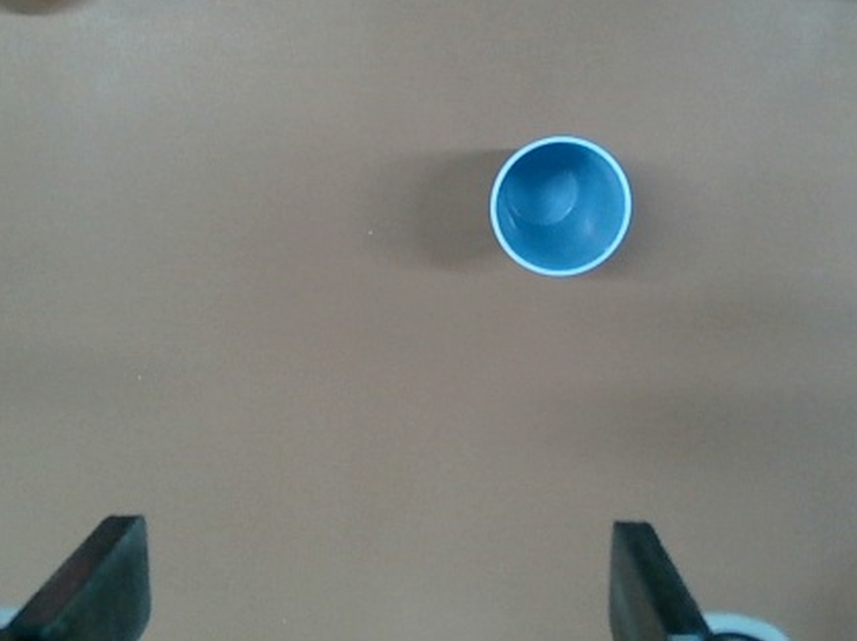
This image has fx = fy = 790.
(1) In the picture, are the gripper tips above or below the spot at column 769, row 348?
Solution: The gripper tips appear below the spot at column 769, row 348 in the picture.
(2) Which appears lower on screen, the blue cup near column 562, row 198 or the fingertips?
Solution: In the frame, the fingertips appear lower than the blue cup near column 562, row 198.
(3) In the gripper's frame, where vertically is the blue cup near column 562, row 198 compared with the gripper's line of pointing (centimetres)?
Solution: In the gripper frame, the vertical correction needed to align with the blue cup near column 562, row 198 is 5.3 cm up.
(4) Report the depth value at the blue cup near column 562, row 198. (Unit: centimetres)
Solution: The estimated depth of the blue cup near column 562, row 198 from the camera is 54.1 cm.
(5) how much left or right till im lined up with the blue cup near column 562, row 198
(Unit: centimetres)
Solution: The lateral shift required before the jaws line up with the blue cup near column 562, row 198 is 9.9 cm right.
